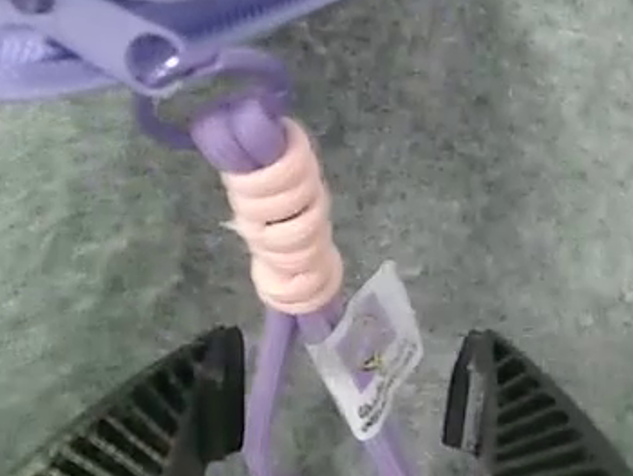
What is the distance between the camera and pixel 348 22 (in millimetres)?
258

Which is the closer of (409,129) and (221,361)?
(221,361)

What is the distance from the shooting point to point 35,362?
0.236 m

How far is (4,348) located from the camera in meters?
0.238

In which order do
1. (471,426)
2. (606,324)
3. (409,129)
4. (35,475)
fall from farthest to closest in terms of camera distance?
(409,129), (606,324), (471,426), (35,475)

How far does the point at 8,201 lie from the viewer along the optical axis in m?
0.252

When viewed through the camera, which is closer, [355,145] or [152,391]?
[152,391]

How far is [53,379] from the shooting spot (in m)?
0.233

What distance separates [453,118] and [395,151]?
2.0 centimetres

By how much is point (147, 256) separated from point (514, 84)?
121 millimetres

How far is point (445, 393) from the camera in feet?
0.722

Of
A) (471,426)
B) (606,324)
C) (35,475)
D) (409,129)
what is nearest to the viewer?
(35,475)

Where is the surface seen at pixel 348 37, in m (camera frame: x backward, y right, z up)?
(-0.256, 0.010, 0.063)

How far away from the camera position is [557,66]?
24.5 cm

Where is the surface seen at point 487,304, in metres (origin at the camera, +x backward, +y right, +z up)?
(-0.226, 0.047, -0.018)

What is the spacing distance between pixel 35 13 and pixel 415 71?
0.156m

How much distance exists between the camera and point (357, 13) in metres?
0.259

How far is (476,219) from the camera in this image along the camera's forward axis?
9.19 inches

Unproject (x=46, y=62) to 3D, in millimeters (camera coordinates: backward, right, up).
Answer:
(-113, -38, 24)

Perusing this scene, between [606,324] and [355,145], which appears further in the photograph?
[355,145]

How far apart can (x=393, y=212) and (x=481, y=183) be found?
27 millimetres

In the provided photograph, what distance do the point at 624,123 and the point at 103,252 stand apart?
15.8cm

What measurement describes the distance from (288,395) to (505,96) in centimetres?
10.9
